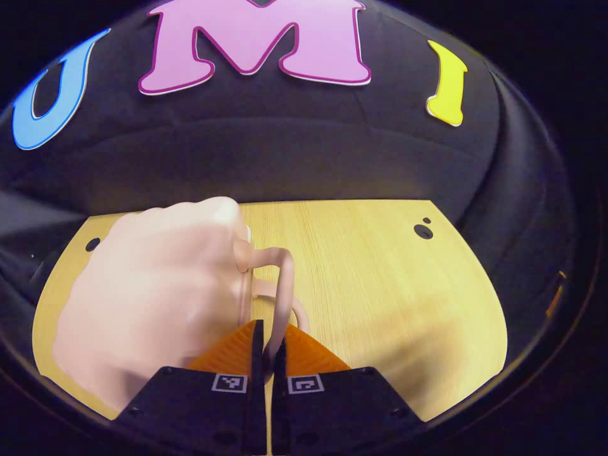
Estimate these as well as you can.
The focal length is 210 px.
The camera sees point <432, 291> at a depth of 339mm.
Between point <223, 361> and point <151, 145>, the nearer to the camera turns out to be point <223, 361>.
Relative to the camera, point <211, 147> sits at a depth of 297mm.
